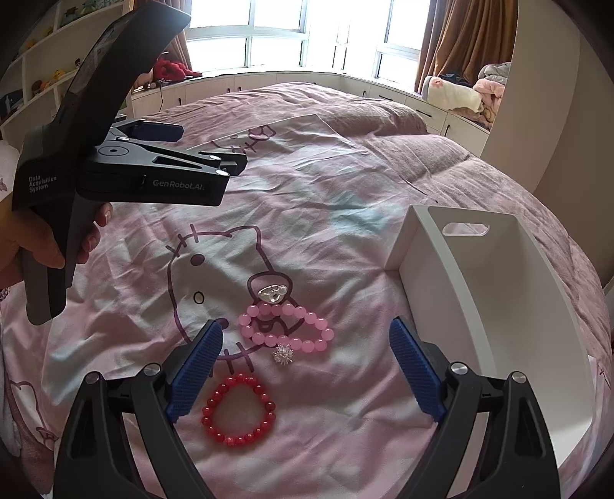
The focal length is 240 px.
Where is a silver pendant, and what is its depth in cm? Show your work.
Location: (273, 293)
Edges: (258, 294), (285, 294)
Apparent span = 285 - 258 = 27 px
True span: about 2.7 cm
Depth = focal length * true span / apparent span = 240 * 2.7 / 27 = 24.0 cm
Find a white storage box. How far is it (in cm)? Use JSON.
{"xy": [484, 293], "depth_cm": 25.4}
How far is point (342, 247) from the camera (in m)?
0.278
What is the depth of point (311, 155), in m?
0.386
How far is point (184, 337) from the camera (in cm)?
19.2
